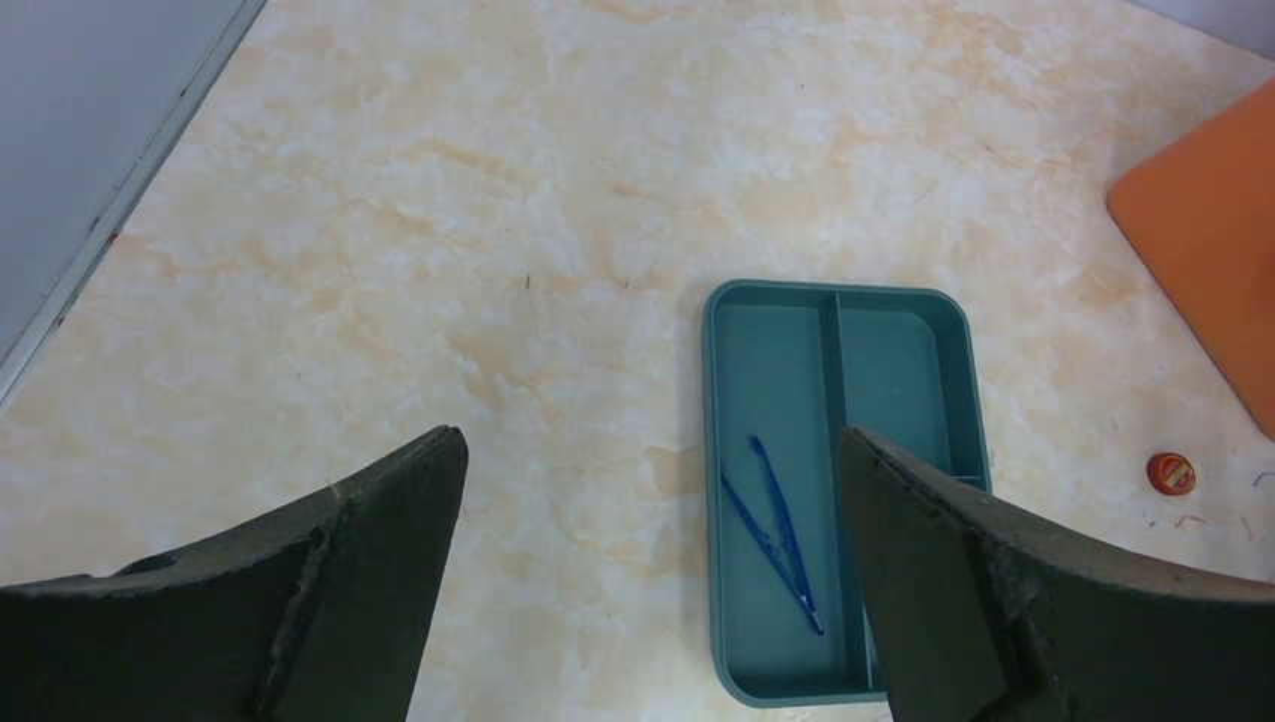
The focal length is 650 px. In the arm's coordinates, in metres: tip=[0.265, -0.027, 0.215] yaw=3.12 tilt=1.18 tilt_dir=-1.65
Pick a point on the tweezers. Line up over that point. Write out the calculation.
Tweezers: pixel (794, 578)
Going straight down, the gripper lands at: (592, 513)
Error right in the picture ~ 0.109 m
Error up in the picture ~ -0.033 m
Picture right, in the arm's axes = (cos(yaw), sin(yaw)) = (cos(3.12), sin(3.12)) = (-1.000, 0.022)
Picture up, in the arm's axes = (-sin(yaw), cos(yaw)) = (-0.022, -1.000)
Move = error right * picture right + error up * picture up = 0.109 * (-1.000, 0.022) + (-0.033) * (-0.022, -1.000) = (-0.108, 0.035) m
New position = tip + move = (0.265, -0.027) + (-0.108, 0.035) = (0.157, 0.008) m
Distance to move = sqrt((-0.108)**2 + 0.035**2) = 0.114 m
Lined up before moving (within 0.02 m)? 0.114 >= 0.02, so no
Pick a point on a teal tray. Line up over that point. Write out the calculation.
Teal tray: pixel (830, 357)
Going straight down, the gripper lands at: (592, 513)
Error right in the picture ~ 0.134 m
Error up in the picture ~ 0.089 m
Picture right, in the arm's axes = (cos(yaw), sin(yaw)) = (cos(3.12), sin(3.12)) = (-1.000, 0.022)
Picture up, in the arm's axes = (-sin(yaw), cos(yaw)) = (-0.022, -1.000)
Move = error right * picture right + error up * picture up = 0.134 * (-1.000, 0.022) + 0.089 * (-0.022, -1.000) = (-0.136, -0.086) m
New position = tip + move = (0.265, -0.027) + (-0.136, -0.086) = (0.129, -0.113) m
Distance to move = sqrt((-0.136)**2 + (-0.086)**2) = 0.161 m
Lined up before moving (within 0.02 m)? 0.161 >= 0.02, so no
